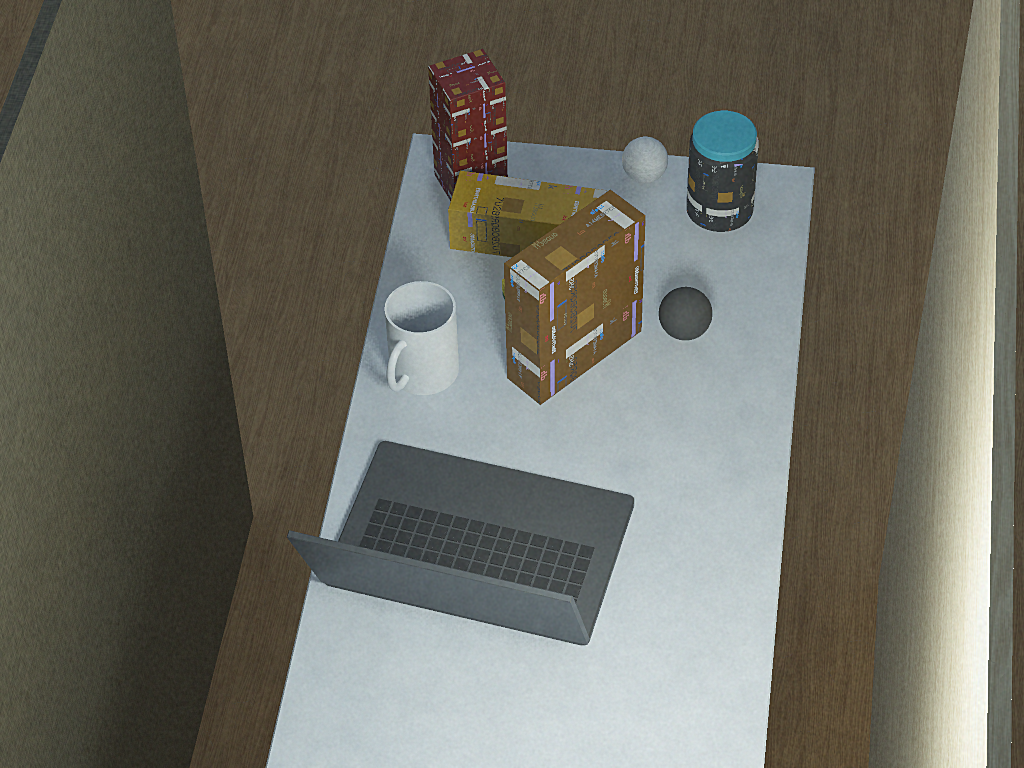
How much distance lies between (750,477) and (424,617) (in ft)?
1.412

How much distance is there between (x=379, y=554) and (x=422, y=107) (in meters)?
2.160

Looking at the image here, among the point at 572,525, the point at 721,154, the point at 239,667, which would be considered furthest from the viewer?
the point at 239,667

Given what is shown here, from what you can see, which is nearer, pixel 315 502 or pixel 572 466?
pixel 572 466

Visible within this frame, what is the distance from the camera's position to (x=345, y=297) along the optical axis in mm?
4398

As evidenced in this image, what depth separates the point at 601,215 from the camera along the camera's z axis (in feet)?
9.685

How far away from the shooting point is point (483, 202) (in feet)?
10.360

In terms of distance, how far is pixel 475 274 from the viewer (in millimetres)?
3179

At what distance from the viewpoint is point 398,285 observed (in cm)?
316.9

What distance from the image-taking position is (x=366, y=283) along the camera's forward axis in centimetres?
441.8

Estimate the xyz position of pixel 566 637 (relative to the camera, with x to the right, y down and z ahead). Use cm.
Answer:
(6.1, 28.4, 279.5)

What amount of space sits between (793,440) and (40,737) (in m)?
1.628

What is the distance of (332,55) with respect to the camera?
4801 mm

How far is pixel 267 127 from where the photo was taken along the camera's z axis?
4677 mm

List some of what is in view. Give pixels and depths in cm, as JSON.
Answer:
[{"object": "box", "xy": [467, 118], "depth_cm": 314.0}, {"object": "mug", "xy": [421, 338], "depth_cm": 297.1}]

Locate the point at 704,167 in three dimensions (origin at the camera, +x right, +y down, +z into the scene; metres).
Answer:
(0.242, -0.272, 3.134)

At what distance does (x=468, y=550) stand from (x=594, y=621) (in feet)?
0.573

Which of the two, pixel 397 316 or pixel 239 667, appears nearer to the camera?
pixel 397 316
